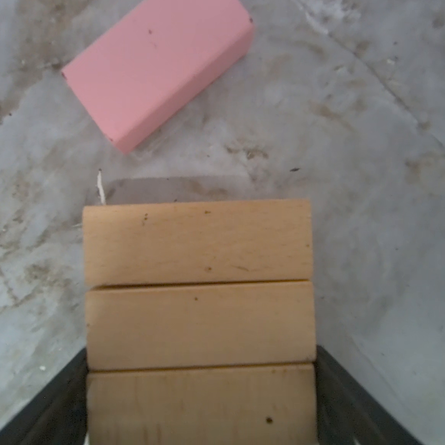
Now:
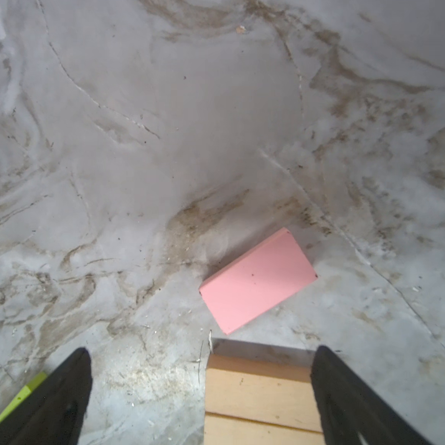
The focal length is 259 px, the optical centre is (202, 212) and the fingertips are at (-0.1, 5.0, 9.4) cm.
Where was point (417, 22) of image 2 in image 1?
out of view
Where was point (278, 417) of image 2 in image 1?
[210, 269]
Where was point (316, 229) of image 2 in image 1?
out of view
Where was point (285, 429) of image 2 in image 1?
[222, 286]
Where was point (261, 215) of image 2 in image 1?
out of view
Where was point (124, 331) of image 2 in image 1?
out of view
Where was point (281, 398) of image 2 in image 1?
[213, 235]
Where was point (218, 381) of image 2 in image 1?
[105, 225]
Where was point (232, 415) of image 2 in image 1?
[133, 282]
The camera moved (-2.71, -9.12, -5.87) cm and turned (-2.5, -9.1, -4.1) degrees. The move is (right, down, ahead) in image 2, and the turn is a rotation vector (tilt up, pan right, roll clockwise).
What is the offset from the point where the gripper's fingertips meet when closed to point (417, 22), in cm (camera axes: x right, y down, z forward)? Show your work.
Match in image 1: out of view, so can't triangulate
Depth ≈ 13.8 cm
Right of the camera ≈ 11.5 cm
Down from the camera ≈ -9.5 cm
From the fingertips = (right, down, depth) − fingertips = (11.5, -9.5, 13.8) − (-0.1, 5.0, 9.4) = (11.6, -14.5, 4.4) cm
Between the fingers? no
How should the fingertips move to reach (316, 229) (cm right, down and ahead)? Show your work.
Match in image 1: out of view, so can't triangulate
Depth ≈ 15.0 cm
Right of the camera = (x − centre x) × depth ÷ focal length = (316 − 202) × 15.0 ÷ 259 = 6.6 cm
Down from the camera = (y − centre y) × depth ÷ focal length = (229 − 212) × 15.0 ÷ 259 = 1.0 cm
From the fingertips = (right, down, depth) − fingertips = (6.6, 1.0, 15.0) − (-0.1, 5.0, 9.4) = (6.7, -4.0, 5.6) cm
Between the fingers? no
